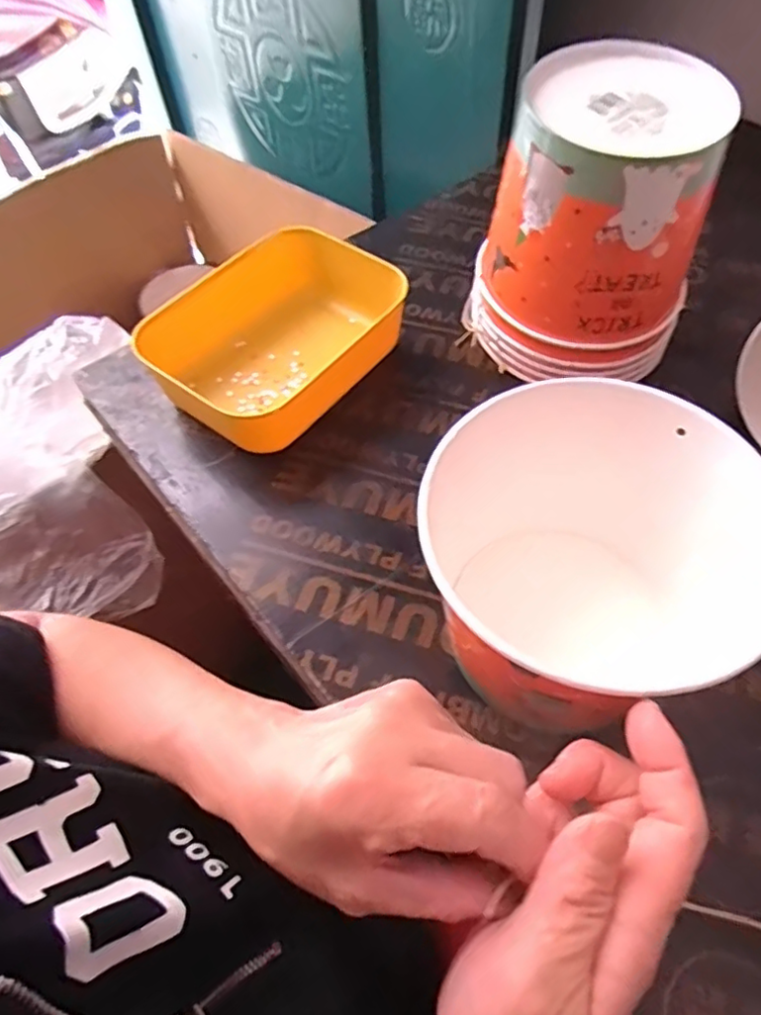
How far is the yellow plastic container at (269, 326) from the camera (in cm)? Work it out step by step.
Edges: (185, 413), (366, 251)
Actual size ≈ 19.2 cm
Size in the image = sqrt((366 - 185)^2 + (413 - 251)^2) = 243 px
Focal length ≈ 610 px
Distance from the camera = focal length * actual size / size in the image = 610 * 19.2 / 243 = 48.2 cm
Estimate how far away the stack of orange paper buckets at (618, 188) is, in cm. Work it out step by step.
Edges: (643, 41), (556, 378)
Actual size ≈ 25.6 cm
Size in the image = sqrt((643 - 556)^2 + (378 - 41)^2) = 348 px
Distance from the camera = focal length * actual size / size in the image = 610 * 25.6 / 348 = 44.9 cm
